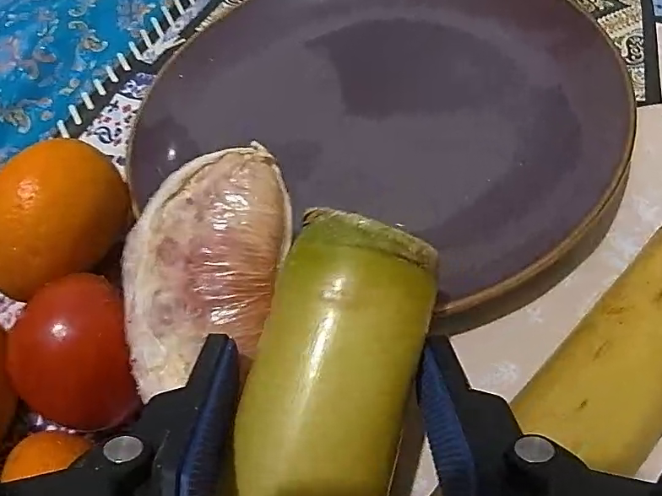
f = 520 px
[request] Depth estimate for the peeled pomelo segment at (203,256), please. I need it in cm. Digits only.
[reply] 13.1
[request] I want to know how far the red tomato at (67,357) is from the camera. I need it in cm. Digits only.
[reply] 12.6
